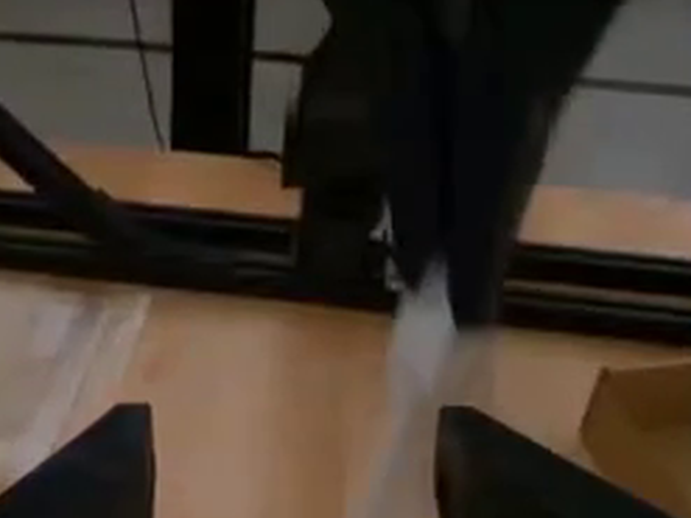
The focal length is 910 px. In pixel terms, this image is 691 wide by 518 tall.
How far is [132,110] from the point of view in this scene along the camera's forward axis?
2291 mm

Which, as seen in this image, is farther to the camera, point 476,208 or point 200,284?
point 200,284

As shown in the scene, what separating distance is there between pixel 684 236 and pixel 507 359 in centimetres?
21.1

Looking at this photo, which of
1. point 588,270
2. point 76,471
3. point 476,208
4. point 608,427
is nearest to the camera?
point 76,471

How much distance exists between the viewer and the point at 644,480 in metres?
0.49

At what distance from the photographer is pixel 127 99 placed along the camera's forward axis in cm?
233.3

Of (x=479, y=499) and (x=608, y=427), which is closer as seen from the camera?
(x=479, y=499)

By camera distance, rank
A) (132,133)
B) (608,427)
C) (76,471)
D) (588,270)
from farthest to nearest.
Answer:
(132,133), (588,270), (608,427), (76,471)

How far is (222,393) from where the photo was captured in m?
0.55

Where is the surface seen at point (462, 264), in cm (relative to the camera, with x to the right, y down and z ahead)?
(1.9, 0.1, 16.0)

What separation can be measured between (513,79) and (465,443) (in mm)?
76

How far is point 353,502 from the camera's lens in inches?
19.46

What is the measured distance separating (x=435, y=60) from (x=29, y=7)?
2.92 meters

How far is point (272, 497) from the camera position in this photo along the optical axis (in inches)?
19.23

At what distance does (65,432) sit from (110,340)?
82 mm

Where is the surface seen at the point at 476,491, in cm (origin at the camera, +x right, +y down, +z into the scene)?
(1.2, 2.2, 8.8)

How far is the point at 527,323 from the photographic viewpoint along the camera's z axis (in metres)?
0.63

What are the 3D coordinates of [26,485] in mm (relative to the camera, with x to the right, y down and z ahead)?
(-28, 20, 77)

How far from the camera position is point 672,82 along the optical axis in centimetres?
266.3

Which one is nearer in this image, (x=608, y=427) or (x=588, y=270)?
(x=608, y=427)

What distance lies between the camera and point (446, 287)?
6.37 inches

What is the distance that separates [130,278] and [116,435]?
540mm

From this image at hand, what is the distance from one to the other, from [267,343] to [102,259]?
13.1cm
